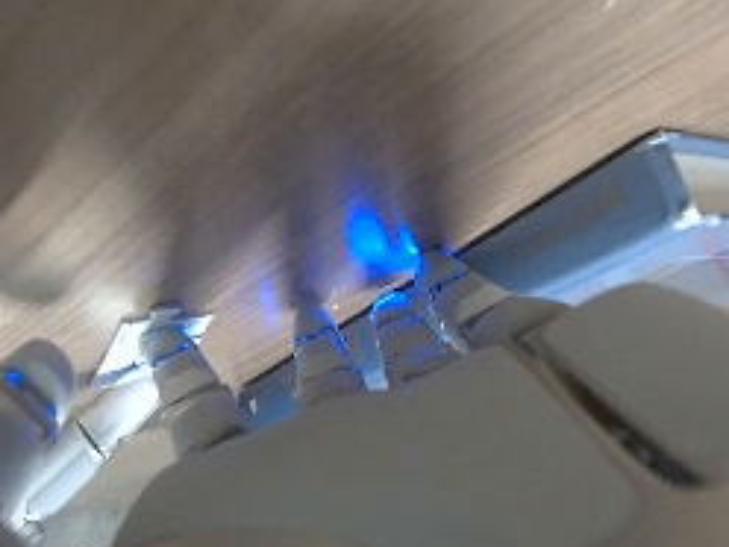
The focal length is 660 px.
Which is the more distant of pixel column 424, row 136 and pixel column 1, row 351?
Pixel column 1, row 351.
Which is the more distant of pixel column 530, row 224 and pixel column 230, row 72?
Pixel column 530, row 224.
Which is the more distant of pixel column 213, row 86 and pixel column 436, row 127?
Pixel column 436, row 127.
